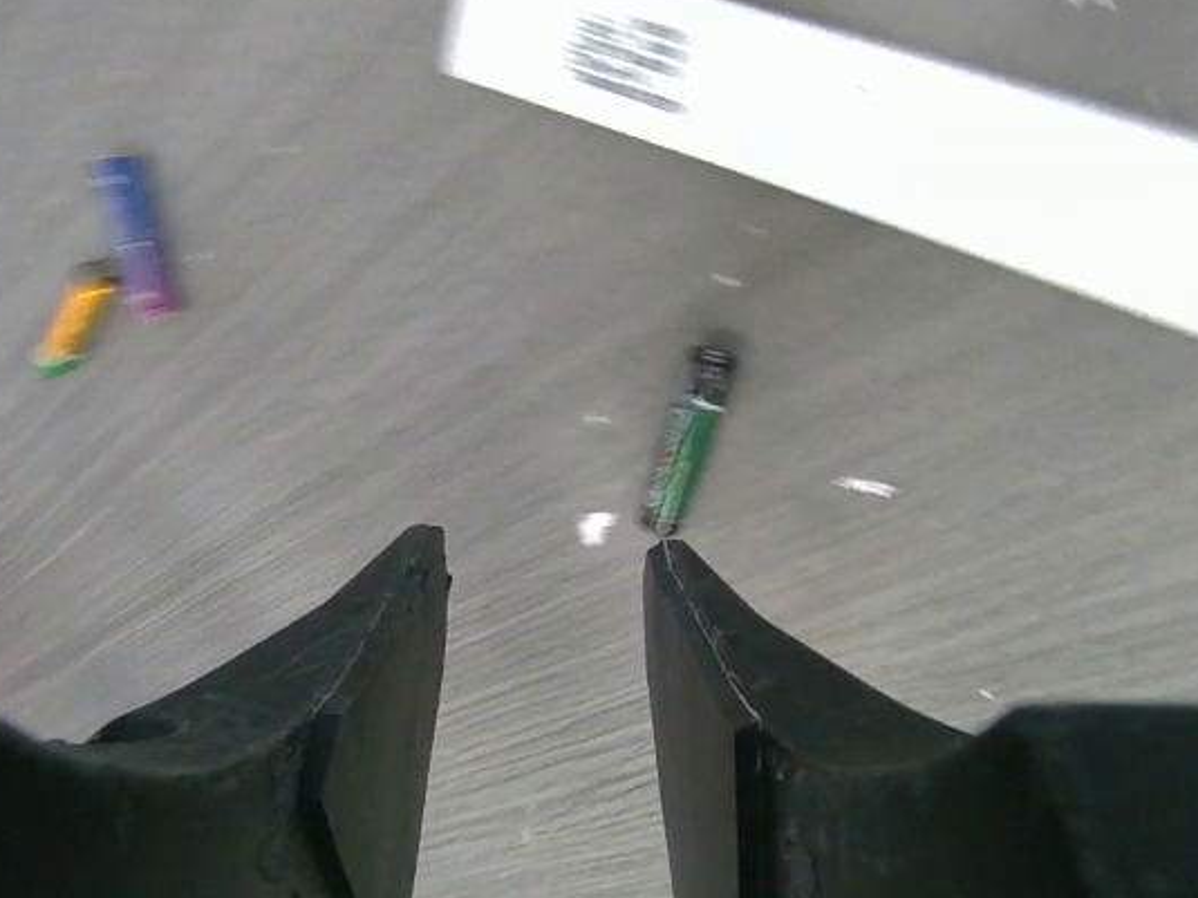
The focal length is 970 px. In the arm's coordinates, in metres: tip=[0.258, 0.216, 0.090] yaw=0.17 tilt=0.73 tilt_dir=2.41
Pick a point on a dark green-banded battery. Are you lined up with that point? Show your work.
Dark green-banded battery: pixel (686, 442)
Where the gripper would land if lowered vertically: (713, 436)
Offset right in the image ≈ -0.006 m
Offset up in the image ≈ -0.002 m
Image right, in the arm's axes = (cos(yaw), sin(yaw)) = (cos(0.17), sin(0.17)) = (0.986, 0.169)
Image up, in the arm's axes = (-sin(yaw), cos(yaw)) = (-0.169, 0.986)
Move = offset right × image right + offset up × image up = -0.006 × (0.986, 0.169) + (-0.002) × (-0.169, 0.986) = (-0.006, -0.003) m
New position = tip + move = (0.258, 0.216) + (-0.006, -0.003) = (0.252, 0.213) m
Length of the move = √((-0.006)² + (-0.003)²) = 0.007 m
Lined up (within 0.02 m)? 0.007 < 0.02, so yes
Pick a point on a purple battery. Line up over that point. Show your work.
Purple battery: pixel (137, 236)
Where the gripper would land if lowered vertically: (713, 436)
Offset right in the image ≈ -0.160 m
Offset up in the image ≈ 0.035 m
Image right, in the arm's axes = (cos(yaw), sin(yaw)) = (cos(0.17), sin(0.17)) = (0.986, 0.169)
Image up, in the arm's axes = (-sin(yaw), cos(yaw)) = (-0.169, 0.986)
Move = offset right × image right + offset up × image up = -0.160 × (0.986, 0.169) + 0.035 × (-0.169, 0.986) = (-0.164, 0.007) m
New position = tip + move = (0.258, 0.216) + (-0.164, 0.007) = (0.094, 0.223) m
Length of the move = √((-0.164)² + 0.007²) = 0.164 m
Lined up already (within 0.02 m)? 0.164 ≥ 0.02, so no
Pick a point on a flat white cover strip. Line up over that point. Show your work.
Flat white cover strip: pixel (863, 126)
Where the gripper would land if lowered vertically: (713, 436)
Offset right in the image ≈ 0.025 m
Offset up in the image ≈ 0.064 m
Image right, in the arm's axes = (cos(yaw), sin(yaw)) = (cos(0.17), sin(0.17)) = (0.986, 0.169)
Image up, in the arm's axes = (-sin(yaw), cos(yaw)) = (-0.169, 0.986)
Move = offset right × image right + offset up × image up = 0.025 × (0.986, 0.169) + 0.064 × (-0.169, 0.986) = (0.014, 0.067) m
New position = tip + move = (0.258, 0.216) + (0.014, 0.067) = (0.272, 0.283) m
Length of the move = √(0.014² + 0.067²) = 0.068 m
Lined up already (within 0.02 m)? 0.068 ≥ 0.02, so no
